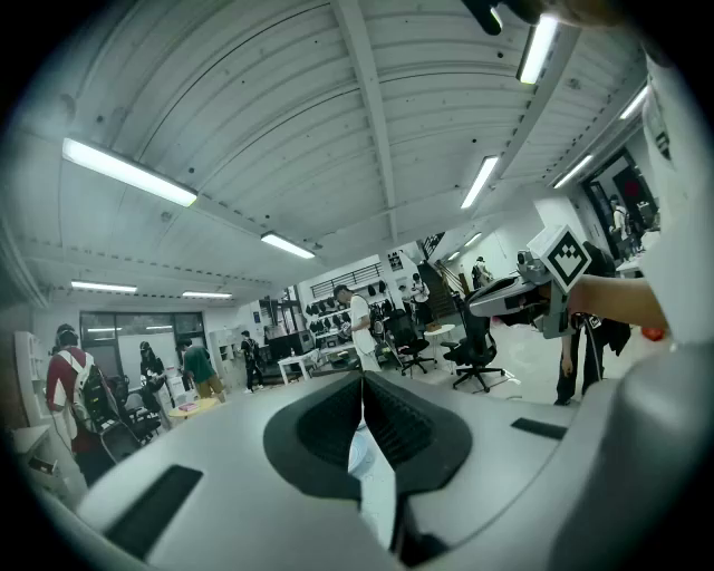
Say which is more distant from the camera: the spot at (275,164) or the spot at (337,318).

spot at (337,318)

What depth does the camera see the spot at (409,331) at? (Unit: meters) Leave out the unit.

3.26

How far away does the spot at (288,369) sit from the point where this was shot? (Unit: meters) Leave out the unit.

3.49

